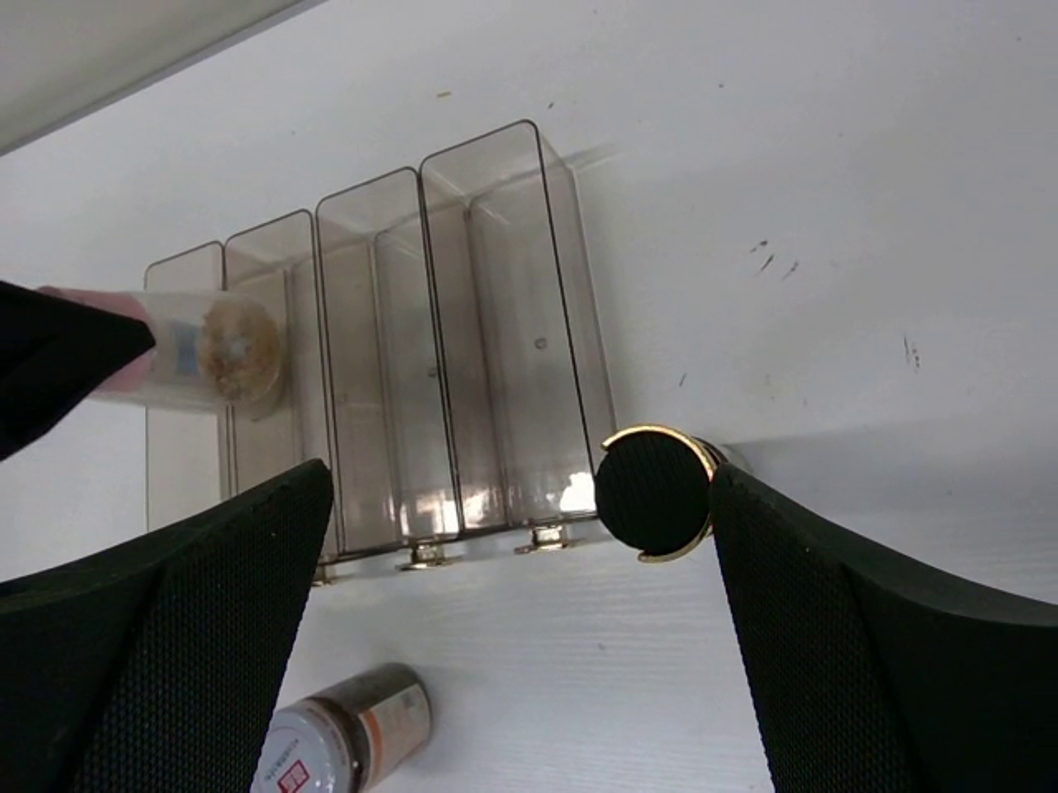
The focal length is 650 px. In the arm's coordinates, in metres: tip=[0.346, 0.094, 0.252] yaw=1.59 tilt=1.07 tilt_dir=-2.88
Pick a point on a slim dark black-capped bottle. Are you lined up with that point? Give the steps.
Slim dark black-capped bottle: pixel (653, 493)
Where the gripper would land, going straight down: (609, 480)
Offset right in the picture ≈ 0.014 m
Offset up in the picture ≈ -0.004 m
Picture right, in the arm's axes = (cos(yaw), sin(yaw)) = (cos(1.59), sin(1.59)) = (-0.019, 1.000)
Picture up, in the arm's axes = (-sin(yaw), cos(yaw)) = (-1.000, -0.019)
Move = offset right × picture right + offset up × picture up = 0.014 × (-0.019, 1.000) + (-0.004) × (-1.000, -0.019) = (0.004, 0.014) m
Goal = tip + move = (0.346, 0.094) + (0.004, 0.014) = (0.350, 0.108) m
Distance to move = √(0.004² + 0.014²) = 0.015 m
Lined up (within 0.02 m)? 0.015 < 0.02, so yes
